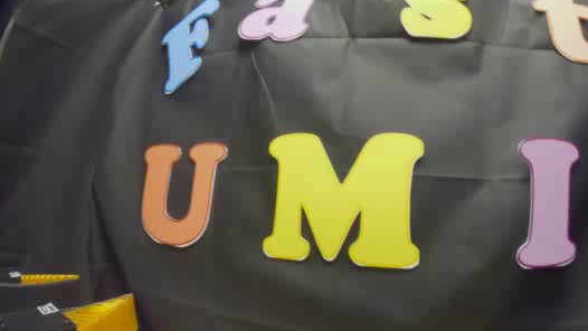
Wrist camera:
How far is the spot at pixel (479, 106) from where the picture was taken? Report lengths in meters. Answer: 0.745 m, roughly.
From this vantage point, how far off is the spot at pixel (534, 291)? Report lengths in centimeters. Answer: 61.9 cm.
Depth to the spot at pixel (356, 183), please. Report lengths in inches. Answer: The camera is 31.5 in from the spot at pixel (356, 183).
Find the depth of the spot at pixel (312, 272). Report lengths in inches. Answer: Close to 31.5 in.
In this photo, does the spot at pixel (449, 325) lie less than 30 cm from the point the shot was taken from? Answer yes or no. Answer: no
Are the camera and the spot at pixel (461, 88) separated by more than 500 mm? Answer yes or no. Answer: yes
